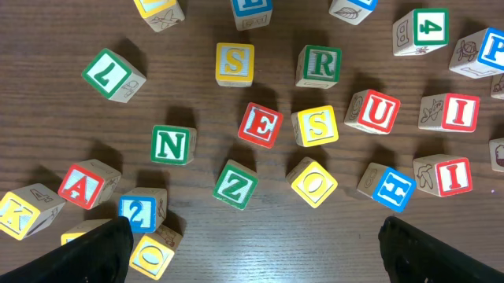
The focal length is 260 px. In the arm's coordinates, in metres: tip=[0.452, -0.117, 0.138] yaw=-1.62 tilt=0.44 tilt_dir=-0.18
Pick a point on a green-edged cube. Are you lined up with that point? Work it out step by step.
Green-edged cube: at (237, 183)
Where the gripper would land: (244, 180)
Error right in the image ≈ -0.006 m
Error up in the image ≈ -0.003 m
Image right, in the arm's axes = (cos(yaw), sin(yaw)) = (cos(-1.62), sin(-1.62)) = (-0.049, -0.999)
Image up, in the arm's axes = (-sin(yaw), cos(yaw)) = (0.999, -0.049)
Move = error right × image right + error up × image up = -0.006 × (-0.049, -0.999) + (-0.003) × (0.999, -0.049) = (-0.003, 0.006) m
New position = tip + move = (0.452, -0.117) + (-0.003, 0.006) = (0.449, -0.111) m
Distance to move = √((-0.003)² + 0.006²) = 0.007 m
Lined up (within 0.02 m)? 0.007 < 0.02, so yes
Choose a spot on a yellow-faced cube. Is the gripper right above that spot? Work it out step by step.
Yellow-faced cube: at (235, 54)
Where the gripper would land: (244, 180)
Error right in the image ≈ -0.009 m
Error up in the image ≈ 0.101 m
Image right, in the arm's axes = (cos(yaw), sin(yaw)) = (cos(-1.62), sin(-1.62)) = (-0.049, -0.999)
Image up, in the arm's axes = (-sin(yaw), cos(yaw)) = (0.999, -0.049)
Move = error right × image right + error up × image up = -0.009 × (-0.049, -0.999) + 0.101 × (0.999, -0.049) = (0.101, 0.004) m
New position = tip + move = (0.452, -0.117) + (0.101, 0.004) = (0.553, -0.113) m
Distance to move = √(0.101² + 0.004²) = 0.101 m
Lined up (within 0.02 m)? 0.101 ≥ 0.02, so no
